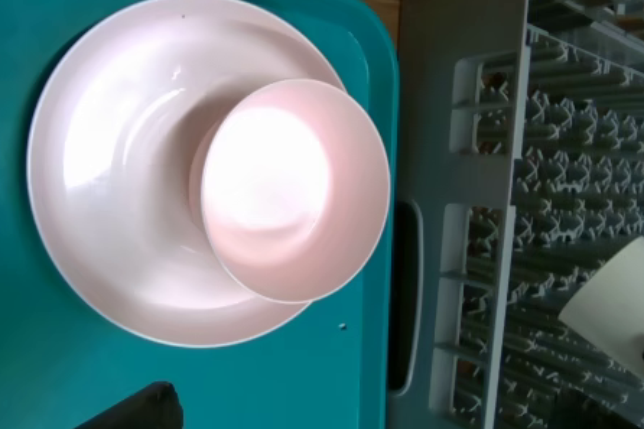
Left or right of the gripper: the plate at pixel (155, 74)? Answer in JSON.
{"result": "left"}
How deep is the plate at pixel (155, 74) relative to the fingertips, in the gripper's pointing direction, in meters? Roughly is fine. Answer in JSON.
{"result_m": 0.18}
